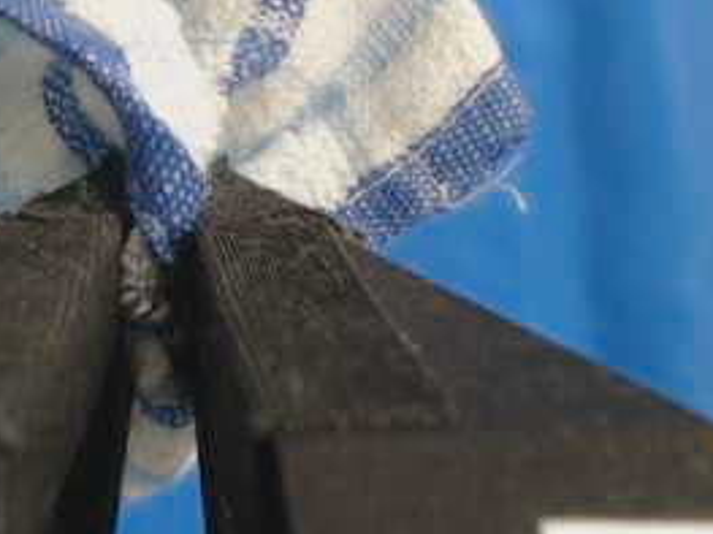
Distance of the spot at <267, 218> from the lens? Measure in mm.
It's 142 mm away.

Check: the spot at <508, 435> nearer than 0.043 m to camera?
no

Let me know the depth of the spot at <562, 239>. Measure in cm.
Around 50.5 cm.

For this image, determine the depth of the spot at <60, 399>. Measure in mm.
Looks like 107 mm.

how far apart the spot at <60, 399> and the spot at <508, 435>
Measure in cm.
Looks like 2.9 cm.

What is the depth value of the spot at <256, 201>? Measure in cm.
Roughly 14.6 cm from the viewpoint.

